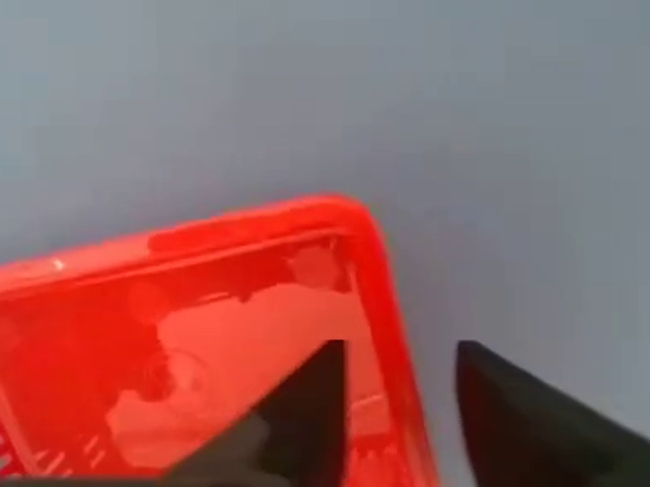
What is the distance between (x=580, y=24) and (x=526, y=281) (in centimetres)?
6.2

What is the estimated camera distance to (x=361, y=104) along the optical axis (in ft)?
0.437

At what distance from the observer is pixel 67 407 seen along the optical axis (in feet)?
0.501

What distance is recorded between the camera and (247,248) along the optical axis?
0.436ft

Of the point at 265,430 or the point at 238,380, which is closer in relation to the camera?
the point at 265,430

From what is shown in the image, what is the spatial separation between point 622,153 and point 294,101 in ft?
0.261

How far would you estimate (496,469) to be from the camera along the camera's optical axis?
75 mm

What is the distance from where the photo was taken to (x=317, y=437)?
2.68 inches

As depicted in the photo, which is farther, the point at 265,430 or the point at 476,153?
the point at 476,153

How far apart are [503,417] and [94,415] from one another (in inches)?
4.81

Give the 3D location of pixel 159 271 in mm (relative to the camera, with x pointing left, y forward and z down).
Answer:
(42, 140, 7)

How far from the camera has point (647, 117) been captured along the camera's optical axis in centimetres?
12.3

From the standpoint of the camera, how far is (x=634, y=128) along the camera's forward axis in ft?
0.408

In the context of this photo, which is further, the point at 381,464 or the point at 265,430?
the point at 381,464

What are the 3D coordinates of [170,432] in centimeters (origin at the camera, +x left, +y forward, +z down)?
(4.3, 15.0, 5.3)

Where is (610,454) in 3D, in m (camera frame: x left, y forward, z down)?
(-0.032, 0.058, 0.024)

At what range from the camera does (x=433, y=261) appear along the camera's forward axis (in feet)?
0.462

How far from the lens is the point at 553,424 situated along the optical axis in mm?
65

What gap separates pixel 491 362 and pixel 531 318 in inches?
2.36

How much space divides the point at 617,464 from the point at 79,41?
145 mm

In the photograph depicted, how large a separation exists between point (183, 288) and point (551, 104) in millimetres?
100
